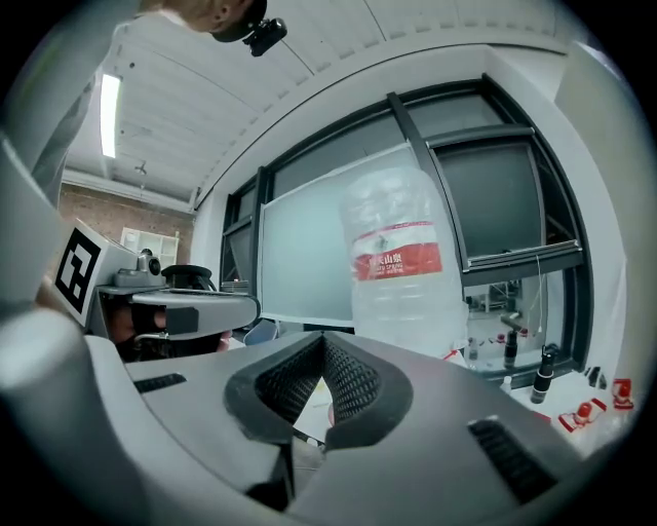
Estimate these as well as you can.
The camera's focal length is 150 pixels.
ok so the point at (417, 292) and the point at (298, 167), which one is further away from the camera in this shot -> point at (298, 167)
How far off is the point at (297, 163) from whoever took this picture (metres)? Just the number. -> 1.63
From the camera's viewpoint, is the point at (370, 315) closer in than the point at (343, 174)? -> Yes
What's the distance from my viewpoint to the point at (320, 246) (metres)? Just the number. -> 1.22
